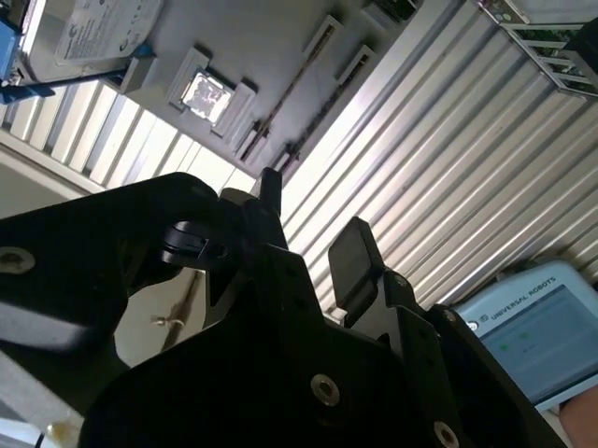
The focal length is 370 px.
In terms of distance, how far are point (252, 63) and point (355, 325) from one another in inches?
10.51

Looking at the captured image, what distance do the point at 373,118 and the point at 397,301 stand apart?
269 millimetres

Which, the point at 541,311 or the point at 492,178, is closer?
the point at 492,178

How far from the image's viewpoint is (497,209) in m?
0.390

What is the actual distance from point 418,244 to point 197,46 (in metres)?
0.297

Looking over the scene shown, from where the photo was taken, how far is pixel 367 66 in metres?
0.303

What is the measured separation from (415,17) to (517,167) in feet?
0.588

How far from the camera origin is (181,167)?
14.59 inches

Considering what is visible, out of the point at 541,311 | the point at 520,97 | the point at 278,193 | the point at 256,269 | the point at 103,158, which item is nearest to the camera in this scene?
the point at 256,269

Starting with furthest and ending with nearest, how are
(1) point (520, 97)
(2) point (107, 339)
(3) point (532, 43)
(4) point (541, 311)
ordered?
1. (4) point (541, 311)
2. (1) point (520, 97)
3. (3) point (532, 43)
4. (2) point (107, 339)

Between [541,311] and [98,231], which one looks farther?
[541,311]

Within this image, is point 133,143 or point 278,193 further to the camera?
point 133,143

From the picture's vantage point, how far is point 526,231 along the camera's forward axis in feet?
1.317

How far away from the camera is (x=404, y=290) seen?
11.7 cm

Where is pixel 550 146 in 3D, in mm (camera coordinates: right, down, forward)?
(246, -75, 356)

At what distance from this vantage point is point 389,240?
0.409 m

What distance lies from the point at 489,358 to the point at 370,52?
0.260m

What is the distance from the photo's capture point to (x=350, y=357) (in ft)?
0.260

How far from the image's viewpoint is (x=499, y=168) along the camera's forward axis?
0.367m

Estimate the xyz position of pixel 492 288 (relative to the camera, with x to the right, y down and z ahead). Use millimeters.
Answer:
(217, 73, 409)

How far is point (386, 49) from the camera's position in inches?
12.28

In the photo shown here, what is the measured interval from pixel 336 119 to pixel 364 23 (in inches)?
3.25

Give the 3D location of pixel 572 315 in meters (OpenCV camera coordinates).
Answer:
(0.312, 0.104, 0.416)
